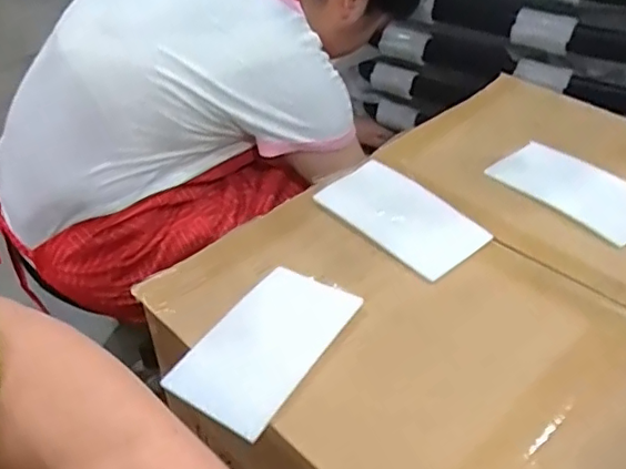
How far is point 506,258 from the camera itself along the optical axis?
52.9cm

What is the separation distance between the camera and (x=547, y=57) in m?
1.012

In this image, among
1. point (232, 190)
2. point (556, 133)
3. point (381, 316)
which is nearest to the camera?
point (381, 316)

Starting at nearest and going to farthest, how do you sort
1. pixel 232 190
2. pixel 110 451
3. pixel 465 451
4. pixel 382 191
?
pixel 110 451
pixel 465 451
pixel 382 191
pixel 232 190

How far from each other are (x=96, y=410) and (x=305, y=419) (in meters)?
0.183

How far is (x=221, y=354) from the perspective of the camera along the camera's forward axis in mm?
457

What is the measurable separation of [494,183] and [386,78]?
655 millimetres

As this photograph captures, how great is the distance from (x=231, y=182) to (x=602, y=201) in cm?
49.9

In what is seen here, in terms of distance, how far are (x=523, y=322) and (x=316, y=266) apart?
0.547 ft

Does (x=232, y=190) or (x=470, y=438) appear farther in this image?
(x=232, y=190)

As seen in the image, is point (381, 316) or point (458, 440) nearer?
point (458, 440)

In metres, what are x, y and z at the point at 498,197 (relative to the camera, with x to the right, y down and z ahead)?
(0.173, -0.034, 0.599)

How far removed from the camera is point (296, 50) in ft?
2.483

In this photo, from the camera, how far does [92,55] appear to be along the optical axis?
776mm

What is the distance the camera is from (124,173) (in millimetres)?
757

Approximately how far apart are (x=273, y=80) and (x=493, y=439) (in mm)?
503

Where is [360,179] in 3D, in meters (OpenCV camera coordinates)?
(0.043, -0.051, 0.590)

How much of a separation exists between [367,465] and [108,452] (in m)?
0.192

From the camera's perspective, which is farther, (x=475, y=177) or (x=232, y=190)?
(x=232, y=190)

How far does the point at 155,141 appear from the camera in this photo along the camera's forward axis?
758 millimetres

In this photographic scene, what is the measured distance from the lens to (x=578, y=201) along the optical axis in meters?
0.584

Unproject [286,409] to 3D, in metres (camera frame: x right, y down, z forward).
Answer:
(-0.018, 0.116, 0.406)

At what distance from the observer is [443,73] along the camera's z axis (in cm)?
115.6
